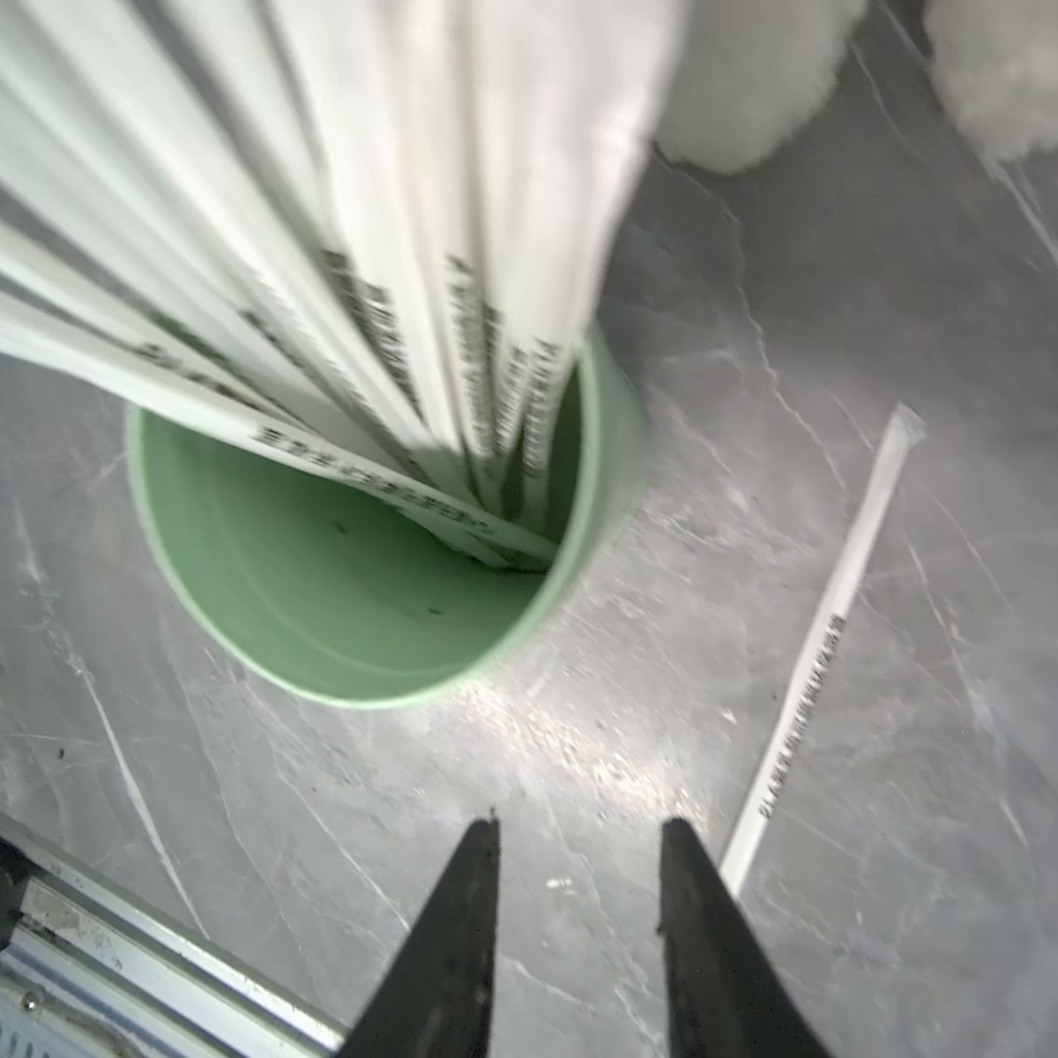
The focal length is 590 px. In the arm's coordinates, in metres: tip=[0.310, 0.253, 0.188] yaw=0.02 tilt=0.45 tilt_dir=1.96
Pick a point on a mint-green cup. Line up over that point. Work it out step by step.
Mint-green cup: at (237, 541)
Spot straight below the gripper: (631, 618)
Gap right in the picture ≈ -0.089 m
Gap up in the picture ≈ 0.042 m
Picture right, in the arm's axes = (cos(yaw), sin(yaw)) = (cos(0.02), sin(0.02)) = (1.000, 0.020)
Picture up, in the arm's axes = (-sin(yaw), cos(yaw)) = (-0.020, 1.000)
Move = gap right × picture right + gap up × picture up = -0.089 × (1.000, 0.020) + 0.042 × (-0.020, 1.000) = (-0.090, 0.040) m
Goal = tip + move = (0.310, 0.253) + (-0.090, 0.040) = (0.220, 0.293) m
Length of the move = √((-0.090)² + 0.040²) = 0.098 m
Already lined up (within 0.02 m)? 0.098 ≥ 0.02, so no
